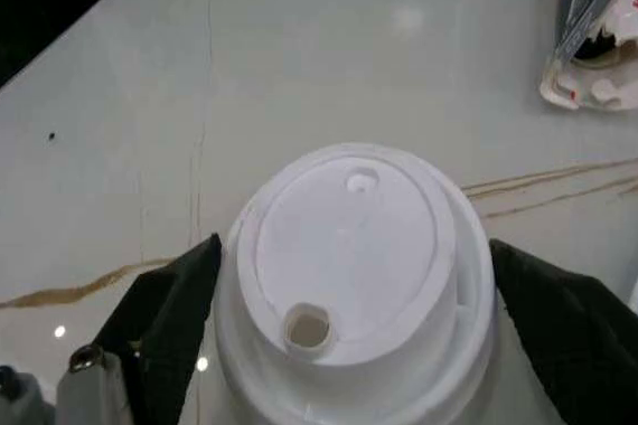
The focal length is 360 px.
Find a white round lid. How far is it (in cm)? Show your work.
Pixel: (347, 238)
Edges: (237, 256), (453, 256)
Apparent span = 453 - 237 = 216 px
True span ~ 6.7 cm
Depth = focal length * true span / apparent span = 360 * 6.7 / 216 = 11.2 cm
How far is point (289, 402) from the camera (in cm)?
10.4
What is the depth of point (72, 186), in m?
0.193
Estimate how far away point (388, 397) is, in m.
0.099
